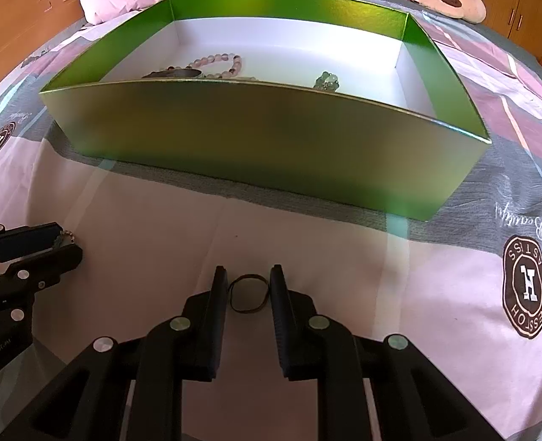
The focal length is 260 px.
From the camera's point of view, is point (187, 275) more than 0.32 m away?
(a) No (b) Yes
a
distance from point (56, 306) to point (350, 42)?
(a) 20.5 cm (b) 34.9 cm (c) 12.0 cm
b
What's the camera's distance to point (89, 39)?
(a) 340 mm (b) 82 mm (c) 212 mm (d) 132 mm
a
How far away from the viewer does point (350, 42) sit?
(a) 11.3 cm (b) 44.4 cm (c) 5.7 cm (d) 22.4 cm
d
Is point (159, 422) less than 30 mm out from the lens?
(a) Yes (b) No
b
